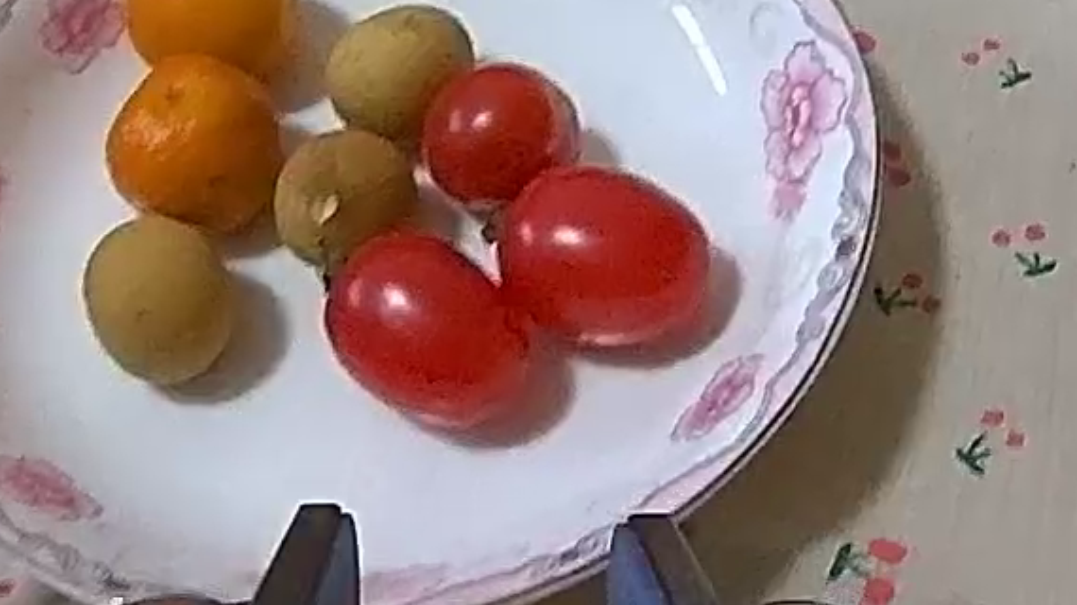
Would you say the tomato located at (426, 333) is wider than 17 mm? Return JSON.

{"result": true}

Is the breadth of the tangerine located at (195, 144) smaller than 51 mm? Return JSON.

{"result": true}

